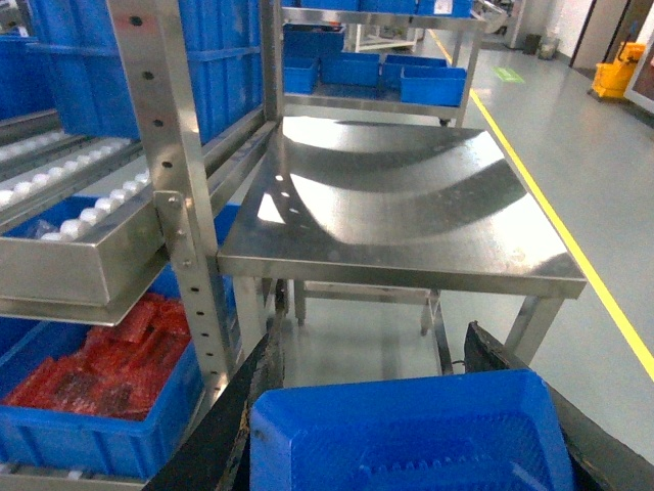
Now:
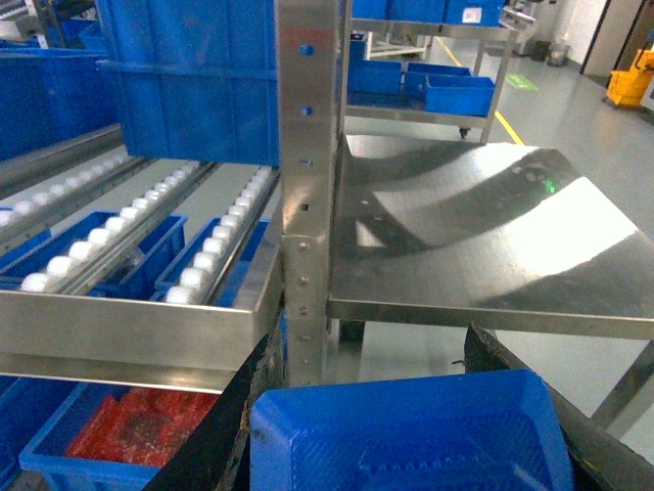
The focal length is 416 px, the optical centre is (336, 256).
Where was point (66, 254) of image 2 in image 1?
out of view
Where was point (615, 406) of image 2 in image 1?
hidden
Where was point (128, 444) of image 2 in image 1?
[59, 398]
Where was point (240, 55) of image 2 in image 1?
hidden
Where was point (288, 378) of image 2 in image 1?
[194, 332]
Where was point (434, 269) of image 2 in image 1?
[324, 231]
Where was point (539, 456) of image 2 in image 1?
on the gripper
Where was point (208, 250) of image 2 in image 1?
[99, 207]
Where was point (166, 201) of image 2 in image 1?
[84, 171]
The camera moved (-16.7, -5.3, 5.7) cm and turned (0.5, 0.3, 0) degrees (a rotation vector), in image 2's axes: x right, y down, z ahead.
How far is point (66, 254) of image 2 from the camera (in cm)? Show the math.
Match in image 1: out of view, so can't triangulate
Estimated depth: about 45.7 cm
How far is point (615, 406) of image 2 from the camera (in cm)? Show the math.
Match in image 1: hidden, so can't triangulate
Estimated depth: about 68.7 cm
